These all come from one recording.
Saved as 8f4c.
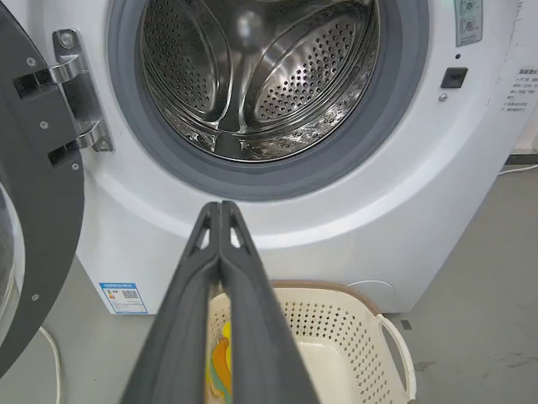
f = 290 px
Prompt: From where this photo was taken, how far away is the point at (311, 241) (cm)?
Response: 45.9

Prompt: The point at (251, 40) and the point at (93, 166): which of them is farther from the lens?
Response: point at (251, 40)

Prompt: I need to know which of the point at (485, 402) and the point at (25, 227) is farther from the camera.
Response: point at (485, 402)

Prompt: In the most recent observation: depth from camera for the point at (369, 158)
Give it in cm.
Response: 39.8

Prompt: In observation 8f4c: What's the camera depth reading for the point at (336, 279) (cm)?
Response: 52.3

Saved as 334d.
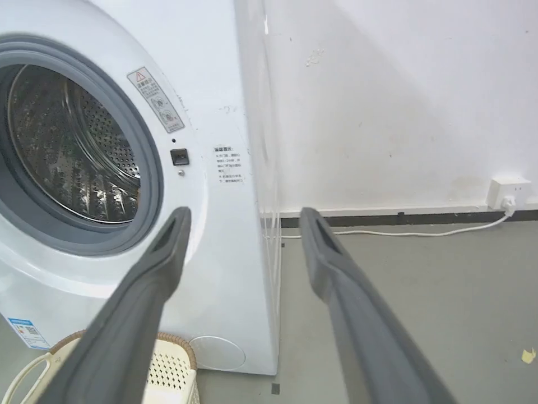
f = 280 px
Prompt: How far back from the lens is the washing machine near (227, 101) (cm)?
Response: 29.2

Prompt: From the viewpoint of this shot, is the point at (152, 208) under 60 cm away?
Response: Yes

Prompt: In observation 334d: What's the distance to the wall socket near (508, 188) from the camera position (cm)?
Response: 86.7

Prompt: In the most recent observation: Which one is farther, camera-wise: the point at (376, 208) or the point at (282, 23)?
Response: point at (376, 208)

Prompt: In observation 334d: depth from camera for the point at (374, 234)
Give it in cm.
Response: 95.4

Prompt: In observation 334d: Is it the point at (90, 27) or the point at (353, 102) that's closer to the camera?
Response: point at (90, 27)

